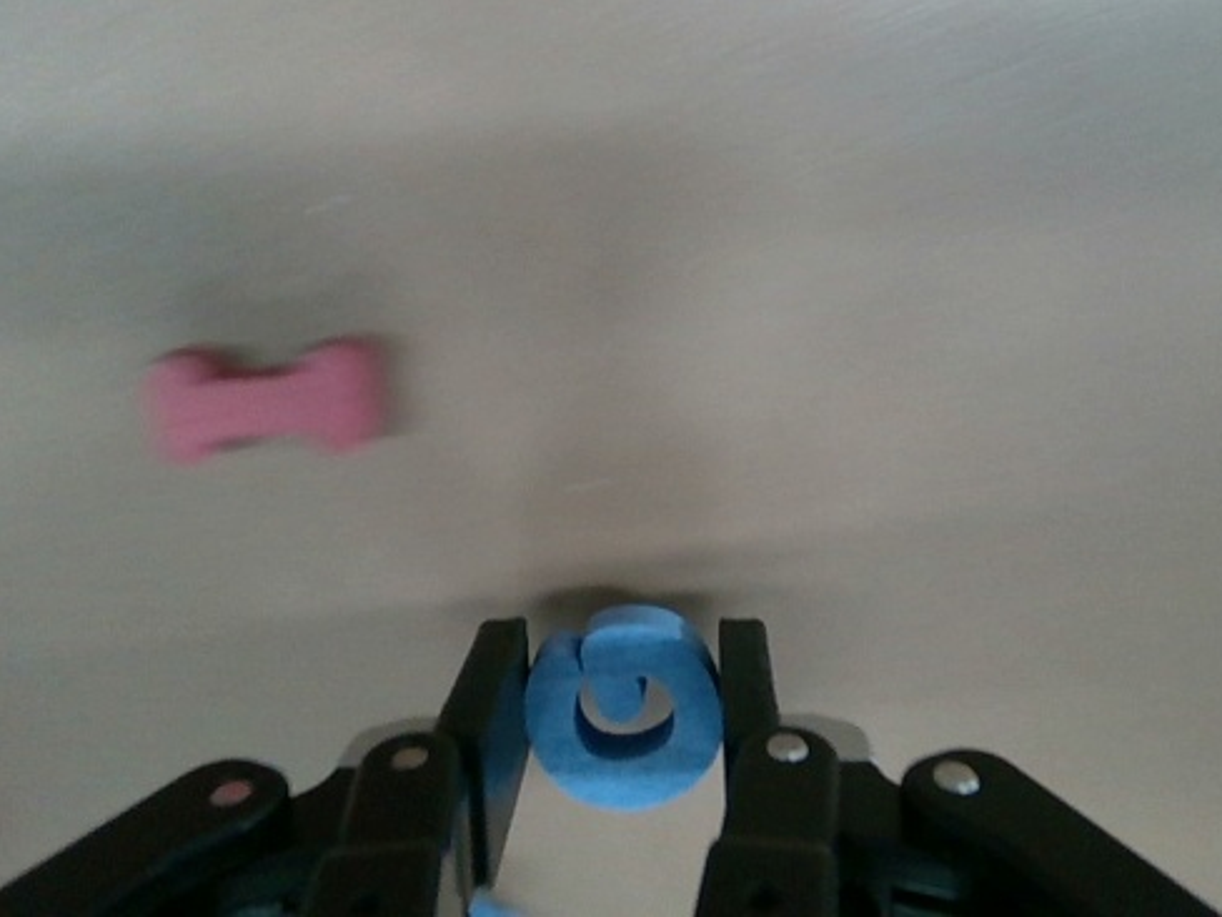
Q1. Tell me how far into the scene the round blue letter sits, measured from the camera. (in centimetres) Tell me briefly.
A1. Approximately 14.9 centimetres.

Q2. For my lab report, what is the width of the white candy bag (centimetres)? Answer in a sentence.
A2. There isn't a white candy bag in this view.

